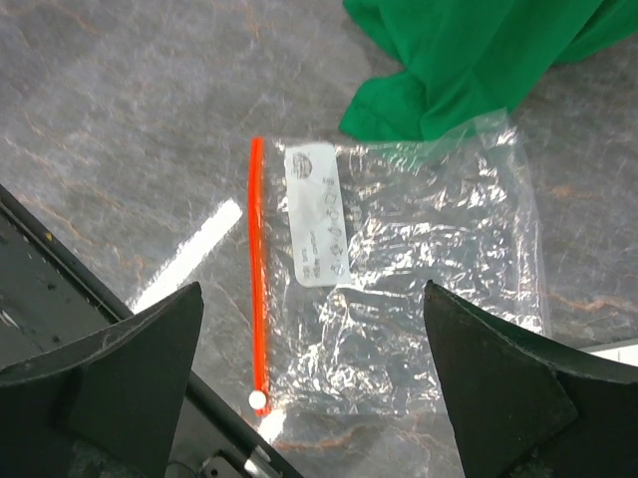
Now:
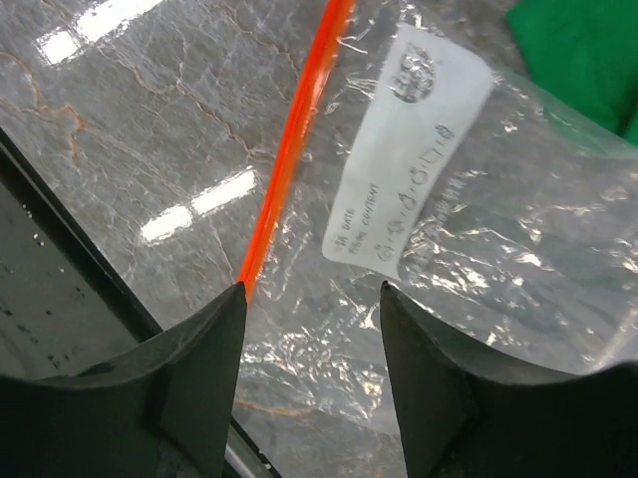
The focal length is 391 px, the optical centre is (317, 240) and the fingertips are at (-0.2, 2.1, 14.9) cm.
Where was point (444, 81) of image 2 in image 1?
[315, 160]
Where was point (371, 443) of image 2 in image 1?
[418, 453]
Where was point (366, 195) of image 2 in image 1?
[309, 238]
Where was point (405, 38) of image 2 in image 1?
[289, 153]
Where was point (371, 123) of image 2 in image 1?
[292, 197]
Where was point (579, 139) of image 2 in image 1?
[395, 154]
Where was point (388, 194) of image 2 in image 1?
[321, 232]
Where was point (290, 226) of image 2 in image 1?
[274, 276]
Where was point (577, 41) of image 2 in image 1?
[377, 122]
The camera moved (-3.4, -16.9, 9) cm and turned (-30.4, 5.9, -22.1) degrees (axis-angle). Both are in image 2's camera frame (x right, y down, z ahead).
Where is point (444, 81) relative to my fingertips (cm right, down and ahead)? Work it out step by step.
Match in image 1: (315, 160)
Lens distortion: small
Without the rotation = (315, 160) rotated by (30.4, -5.9, 22.1) degrees = (357, -107)
Parallax in y = -107 - 81 = -188 px
Pixels from centre = -107 - 240 = -347 px
Depth = (focal length * move down - pixels from centre * move ahead) / parallax = (391 * (-16.9) - (-347) * 9) / (-188) = (-6607.9 - (-3123)) / (-188) = -3484.9 / (-188) = 18.5 cm
Right of the camera = (x - centre x) * depth / focal length = (444 - 317) * 18.5 / 391 = 6.0 cm
Down from the camera = (y - centre y) * depth / focal length = (81 - 240) * 18.5 / 391 = -7.5 cm
Offset = (right, down, depth) - fingertips = (6.0, -7.5, 18.5) - (-0.2, 2.1, 14.9) = (6.2, -9.6, 3.6) cm
Would closing now pinch that exact spot? no
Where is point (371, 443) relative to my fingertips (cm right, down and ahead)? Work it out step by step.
Match in image 1: (418, 453)
Lens distortion: small
Without the rotation = (418, 453) rotated by (30.4, -5.9, 22.1) degrees = (328, 242)
Parallax in y = 242 - 443 = -201 px
Pixels from centre = 242 - 240 = 2 px
Depth = (focal length * move down - pixels from centre * move ahead) / parallax = (391 * (-16.9) - 2 * 9) / (-201) = (-6607.9 - 18) / (-201) = -6625.9 / (-201) = 33.0 cm
Right of the camera ≈ 4.6 cm
Down from the camera ≈ 17.4 cm
Offset = (right, down, depth) - fingertips = (4.6, 17.4, 33.0) - (-0.2, 2.1, 14.9) = (4.8, 15.3, 18.1) cm
Would closing now pinch that exact spot? no
